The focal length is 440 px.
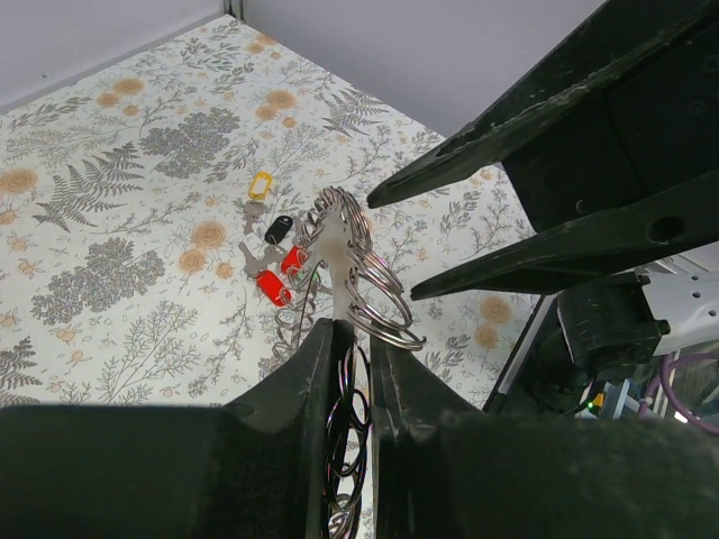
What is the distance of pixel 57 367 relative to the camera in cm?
41.0

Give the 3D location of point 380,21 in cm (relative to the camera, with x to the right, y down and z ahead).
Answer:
(2.8, -40.0, 68.4)

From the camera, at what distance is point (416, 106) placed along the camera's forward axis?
2.439ft

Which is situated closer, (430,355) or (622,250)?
(622,250)

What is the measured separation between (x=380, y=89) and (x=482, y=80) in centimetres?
18.7

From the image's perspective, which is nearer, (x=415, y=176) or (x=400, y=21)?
(x=415, y=176)

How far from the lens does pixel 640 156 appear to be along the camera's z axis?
0.483ft

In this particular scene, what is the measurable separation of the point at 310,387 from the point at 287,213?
488mm

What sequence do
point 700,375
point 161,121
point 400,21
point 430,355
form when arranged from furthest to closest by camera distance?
point 400,21, point 161,121, point 700,375, point 430,355

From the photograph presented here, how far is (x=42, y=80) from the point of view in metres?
0.614

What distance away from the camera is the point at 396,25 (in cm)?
67.4

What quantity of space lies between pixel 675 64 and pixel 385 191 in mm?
97

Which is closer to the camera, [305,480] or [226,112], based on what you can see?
[305,480]

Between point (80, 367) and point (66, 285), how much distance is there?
98mm

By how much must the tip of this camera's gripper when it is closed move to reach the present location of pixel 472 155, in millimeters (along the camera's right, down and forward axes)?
(43, -61, 6)

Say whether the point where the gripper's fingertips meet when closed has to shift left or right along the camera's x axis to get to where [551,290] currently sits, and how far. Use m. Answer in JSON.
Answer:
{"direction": "right", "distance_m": 0.084}

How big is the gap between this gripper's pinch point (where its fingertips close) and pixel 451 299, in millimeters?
396

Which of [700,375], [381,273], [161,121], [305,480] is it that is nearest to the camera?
[305,480]

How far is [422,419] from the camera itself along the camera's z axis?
0.230 feet

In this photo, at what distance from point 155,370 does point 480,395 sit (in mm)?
334

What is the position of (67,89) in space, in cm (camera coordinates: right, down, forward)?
(-41.8, -26.5, 61.4)

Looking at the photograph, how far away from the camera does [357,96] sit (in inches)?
28.17

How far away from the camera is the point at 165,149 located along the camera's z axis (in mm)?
583

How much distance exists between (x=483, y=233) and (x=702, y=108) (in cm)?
47.1

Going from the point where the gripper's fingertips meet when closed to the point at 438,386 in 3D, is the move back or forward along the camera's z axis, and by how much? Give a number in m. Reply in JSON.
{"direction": "back", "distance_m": 0.060}

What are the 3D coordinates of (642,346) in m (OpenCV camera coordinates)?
(0.237, 0.060, 0.367)

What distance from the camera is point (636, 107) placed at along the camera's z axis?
144 mm
